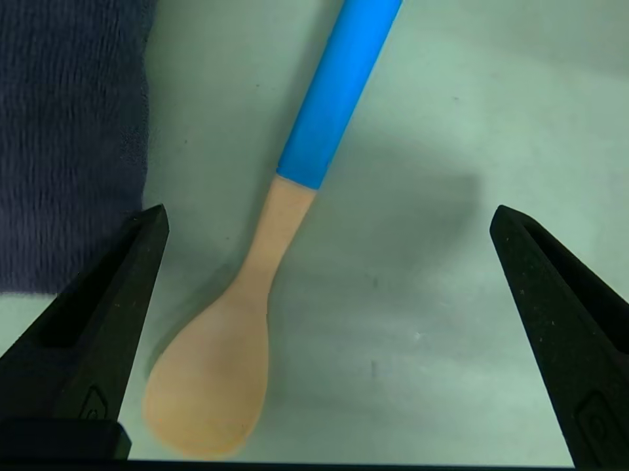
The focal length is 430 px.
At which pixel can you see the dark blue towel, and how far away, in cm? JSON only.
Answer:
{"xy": [19, 131], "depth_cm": 10.1}

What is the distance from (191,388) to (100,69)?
10.7 centimetres

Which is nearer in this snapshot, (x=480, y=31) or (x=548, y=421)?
(x=480, y=31)

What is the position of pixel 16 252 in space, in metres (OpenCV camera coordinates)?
(-0.080, 0.005, 0.109)

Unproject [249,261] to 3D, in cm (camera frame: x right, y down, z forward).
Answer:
(-2.2, 0.9, 14.3)

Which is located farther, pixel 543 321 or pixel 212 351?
pixel 212 351

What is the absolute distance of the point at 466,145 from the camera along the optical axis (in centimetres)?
14.5

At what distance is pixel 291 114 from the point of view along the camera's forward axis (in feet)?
0.47

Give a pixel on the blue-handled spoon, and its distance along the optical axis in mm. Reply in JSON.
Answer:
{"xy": [274, 241], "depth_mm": 141}

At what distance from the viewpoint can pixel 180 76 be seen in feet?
0.45

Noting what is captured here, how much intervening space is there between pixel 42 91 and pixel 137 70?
0.03 m

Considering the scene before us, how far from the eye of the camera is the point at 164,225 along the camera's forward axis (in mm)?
128

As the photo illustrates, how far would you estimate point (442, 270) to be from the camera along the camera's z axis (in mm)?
151

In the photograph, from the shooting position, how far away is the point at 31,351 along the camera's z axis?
7.3cm

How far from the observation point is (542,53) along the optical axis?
0.461 feet

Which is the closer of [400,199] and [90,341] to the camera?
[90,341]

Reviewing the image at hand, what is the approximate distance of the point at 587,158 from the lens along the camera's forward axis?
0.15m

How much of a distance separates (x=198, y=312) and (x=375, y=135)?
0.285 feet

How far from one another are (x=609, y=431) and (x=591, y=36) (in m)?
0.12
